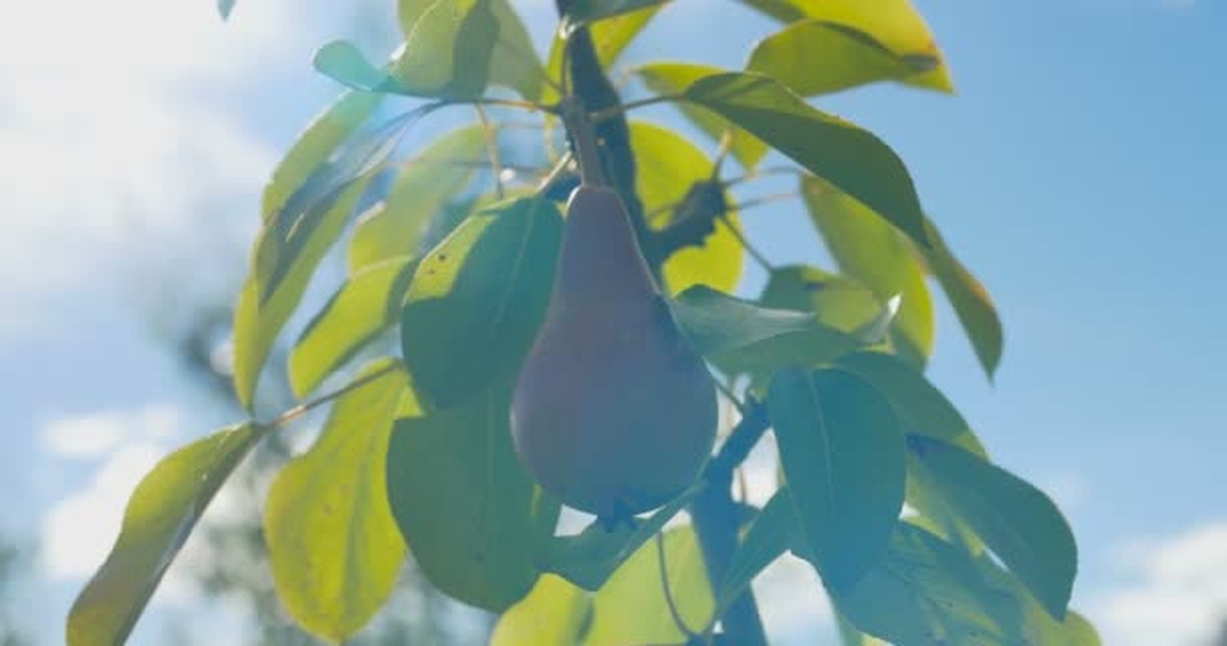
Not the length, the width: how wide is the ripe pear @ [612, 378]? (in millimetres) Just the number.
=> 53
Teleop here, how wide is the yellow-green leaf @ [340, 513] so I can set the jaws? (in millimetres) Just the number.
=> 46
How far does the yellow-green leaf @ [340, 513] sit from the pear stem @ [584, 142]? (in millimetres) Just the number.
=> 176
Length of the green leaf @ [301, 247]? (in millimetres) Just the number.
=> 103
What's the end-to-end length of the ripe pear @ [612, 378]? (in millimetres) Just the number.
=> 93
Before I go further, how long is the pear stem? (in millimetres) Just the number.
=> 29
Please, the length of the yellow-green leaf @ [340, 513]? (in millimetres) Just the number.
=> 97
